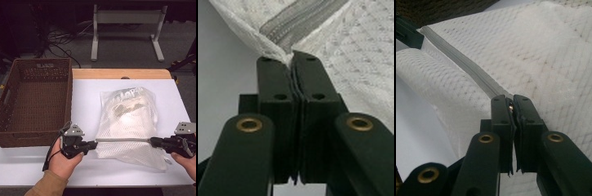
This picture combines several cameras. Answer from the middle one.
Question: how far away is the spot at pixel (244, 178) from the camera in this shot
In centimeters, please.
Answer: Approximately 6.0 centimeters.

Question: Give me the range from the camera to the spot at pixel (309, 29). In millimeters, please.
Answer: Estimated at 158 millimeters.

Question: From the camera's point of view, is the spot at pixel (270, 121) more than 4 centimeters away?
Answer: yep

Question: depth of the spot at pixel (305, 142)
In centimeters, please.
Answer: Depth: 9.1 centimeters.

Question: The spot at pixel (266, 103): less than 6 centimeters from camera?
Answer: nope

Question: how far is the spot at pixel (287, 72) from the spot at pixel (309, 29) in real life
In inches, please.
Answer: About 2.2 inches.

